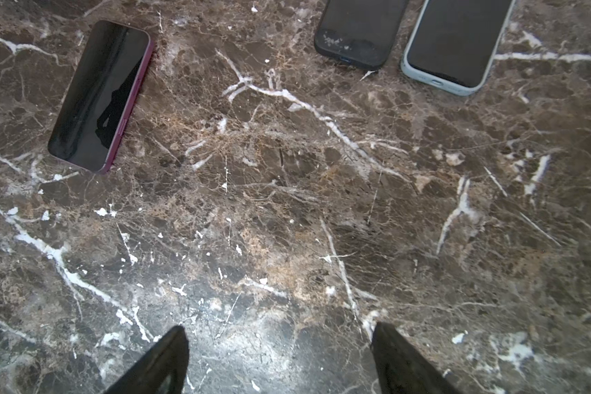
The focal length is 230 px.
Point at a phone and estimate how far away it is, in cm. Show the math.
Pixel: (96, 108)
Opposite edges: (75, 164), (126, 26)
Span in pixels = √((126 − 75)² + (164 − 26)²) = 147 px
Actual span ≈ 14.5 cm
Depth = focal length × actual span ÷ span in pixels = 230 × 14.5 ÷ 147 = 22.7 cm
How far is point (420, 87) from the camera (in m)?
0.220
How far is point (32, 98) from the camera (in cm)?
25.6
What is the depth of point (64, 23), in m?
0.262
